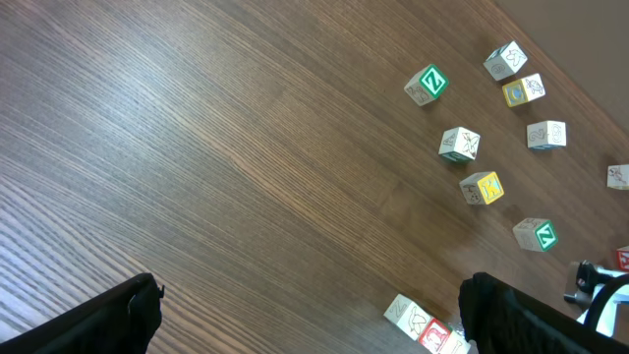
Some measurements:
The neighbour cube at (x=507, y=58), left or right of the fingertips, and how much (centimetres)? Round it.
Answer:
right by 23 cm
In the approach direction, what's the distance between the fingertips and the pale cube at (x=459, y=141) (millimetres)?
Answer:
269 mm
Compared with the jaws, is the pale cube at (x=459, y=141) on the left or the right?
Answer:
right
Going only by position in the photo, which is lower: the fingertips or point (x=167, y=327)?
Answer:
point (x=167, y=327)
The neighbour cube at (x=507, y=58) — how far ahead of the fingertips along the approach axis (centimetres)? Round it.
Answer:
34 cm
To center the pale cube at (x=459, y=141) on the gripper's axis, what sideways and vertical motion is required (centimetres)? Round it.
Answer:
right by 16 cm, down by 5 cm
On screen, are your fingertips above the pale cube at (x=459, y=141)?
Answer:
no
